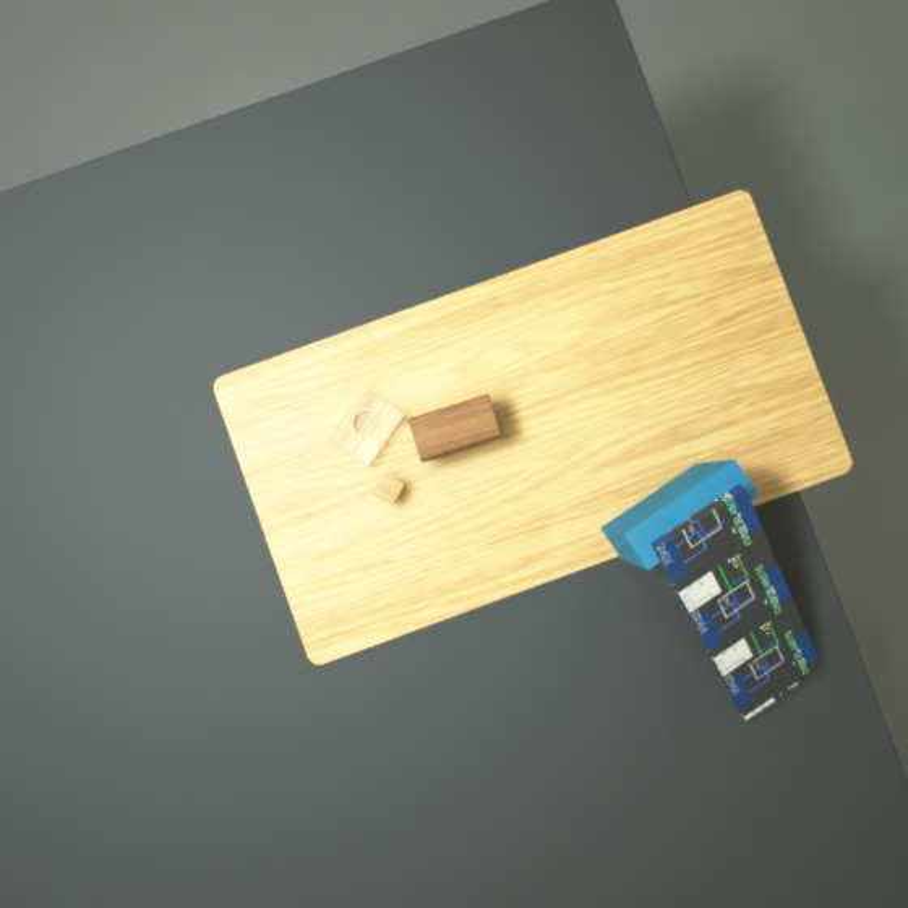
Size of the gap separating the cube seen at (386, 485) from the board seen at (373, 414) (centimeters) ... 1.5
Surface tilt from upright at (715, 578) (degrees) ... 59
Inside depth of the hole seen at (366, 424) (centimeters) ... 0.8
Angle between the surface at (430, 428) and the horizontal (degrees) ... 0
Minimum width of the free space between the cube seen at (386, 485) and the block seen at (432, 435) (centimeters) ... 2.7
